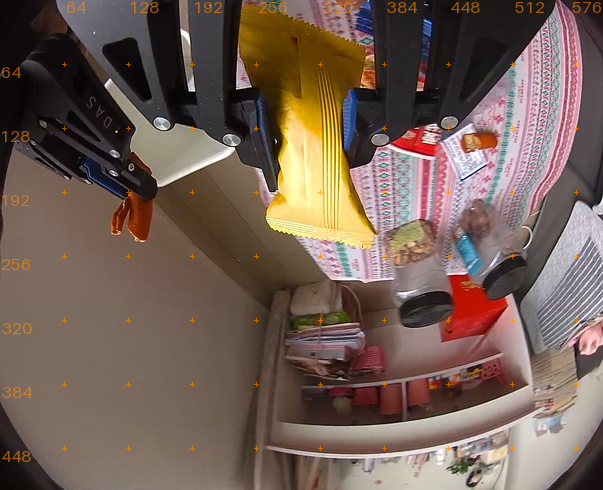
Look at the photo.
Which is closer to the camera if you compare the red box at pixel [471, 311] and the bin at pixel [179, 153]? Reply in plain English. The bin is closer to the camera.
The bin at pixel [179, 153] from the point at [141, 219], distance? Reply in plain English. About 32.7 centimeters apart.
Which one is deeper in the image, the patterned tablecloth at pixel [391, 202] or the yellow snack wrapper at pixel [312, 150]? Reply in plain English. the patterned tablecloth
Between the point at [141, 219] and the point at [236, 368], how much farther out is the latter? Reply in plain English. The point at [236, 368] is 64.2 centimeters farther back.
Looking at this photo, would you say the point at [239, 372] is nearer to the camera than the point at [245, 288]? yes
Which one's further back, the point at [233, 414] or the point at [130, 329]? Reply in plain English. The point at [233, 414] lies farther out.
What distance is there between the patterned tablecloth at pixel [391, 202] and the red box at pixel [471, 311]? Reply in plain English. Close to 68.5 centimeters.
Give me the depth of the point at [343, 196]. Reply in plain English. Maybe 10.0 centimeters.
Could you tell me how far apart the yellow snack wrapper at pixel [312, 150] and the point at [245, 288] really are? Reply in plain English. It's about 94.4 centimeters.
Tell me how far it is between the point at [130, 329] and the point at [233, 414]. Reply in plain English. About 51.9 centimeters.
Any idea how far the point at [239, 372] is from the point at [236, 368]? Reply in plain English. I'd say 2.8 centimeters.
